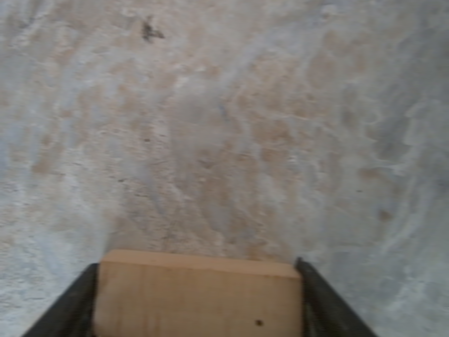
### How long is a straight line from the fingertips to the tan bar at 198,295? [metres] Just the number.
0.014

